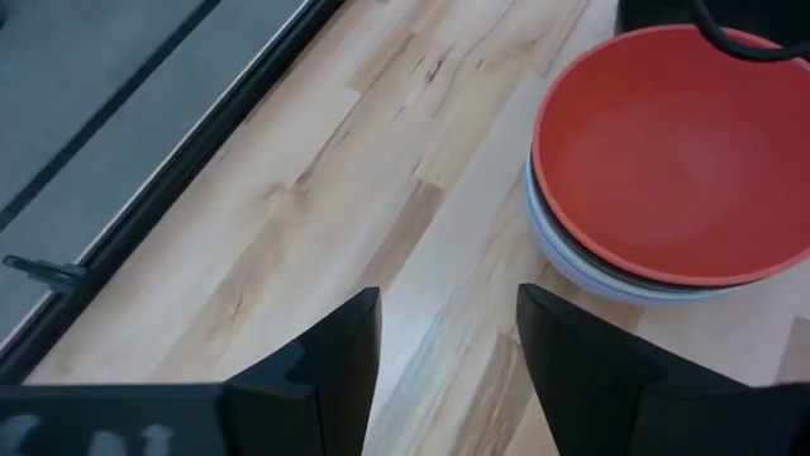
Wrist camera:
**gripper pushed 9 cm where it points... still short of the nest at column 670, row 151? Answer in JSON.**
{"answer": true}

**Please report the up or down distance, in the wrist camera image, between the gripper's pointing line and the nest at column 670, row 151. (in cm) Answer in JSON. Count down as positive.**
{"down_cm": -1.4}

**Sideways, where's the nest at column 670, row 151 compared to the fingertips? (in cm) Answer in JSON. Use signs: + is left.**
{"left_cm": -16.0}

